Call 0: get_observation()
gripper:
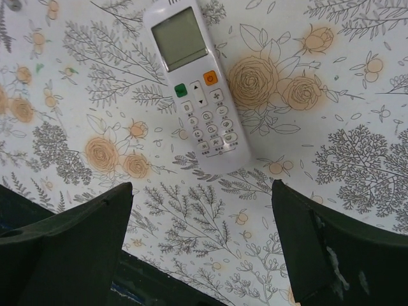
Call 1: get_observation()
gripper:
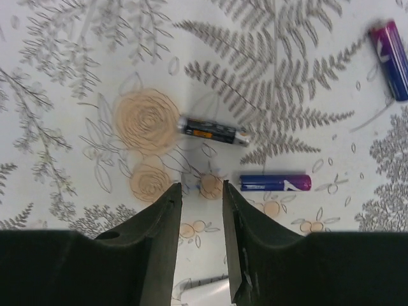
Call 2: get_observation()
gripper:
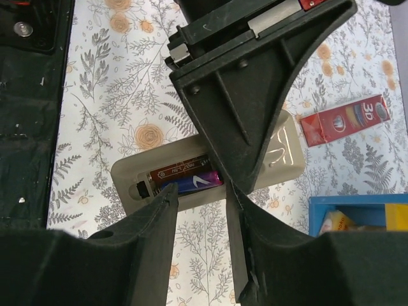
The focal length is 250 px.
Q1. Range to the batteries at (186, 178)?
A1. 167 millimetres.

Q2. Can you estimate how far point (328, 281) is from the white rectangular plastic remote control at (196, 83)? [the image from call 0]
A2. 157 millimetres.

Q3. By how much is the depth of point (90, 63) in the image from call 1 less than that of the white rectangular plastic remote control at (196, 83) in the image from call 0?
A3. 61 millimetres.

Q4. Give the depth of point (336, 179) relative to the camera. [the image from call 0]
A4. 211 millimetres.

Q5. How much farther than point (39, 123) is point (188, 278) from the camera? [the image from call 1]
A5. 45 millimetres.

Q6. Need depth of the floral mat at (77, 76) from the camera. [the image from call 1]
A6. 138 millimetres.

